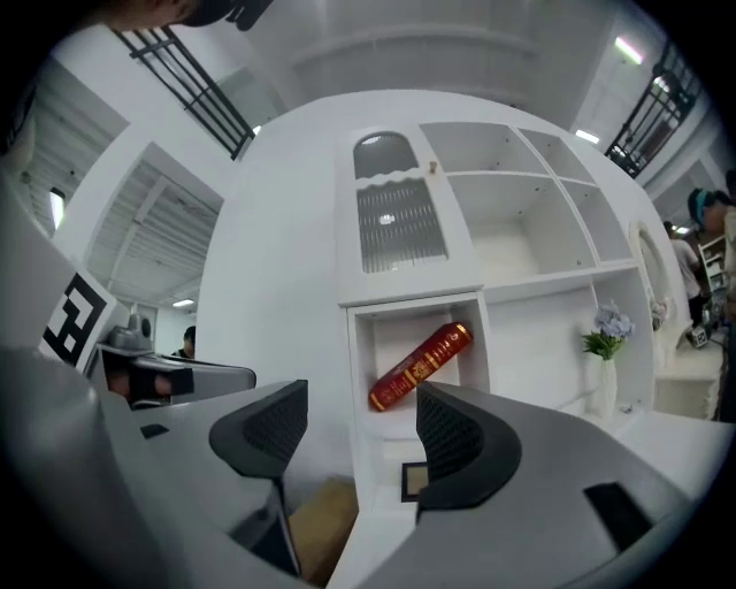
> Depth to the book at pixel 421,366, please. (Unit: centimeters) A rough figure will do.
35 cm
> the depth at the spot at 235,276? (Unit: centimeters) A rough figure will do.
80 cm
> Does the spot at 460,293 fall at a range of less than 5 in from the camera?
No
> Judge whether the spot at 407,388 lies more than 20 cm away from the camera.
Yes
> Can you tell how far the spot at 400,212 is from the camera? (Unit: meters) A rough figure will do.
0.38 m
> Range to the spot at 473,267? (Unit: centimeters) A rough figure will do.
31 cm
